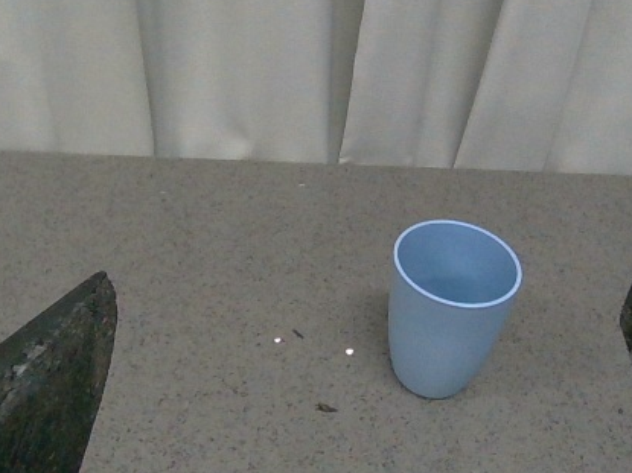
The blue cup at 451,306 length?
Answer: 11.7 centimeters.
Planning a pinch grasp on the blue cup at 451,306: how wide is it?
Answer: 7.3 centimeters.
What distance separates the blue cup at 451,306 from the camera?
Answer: 34.4 centimeters.
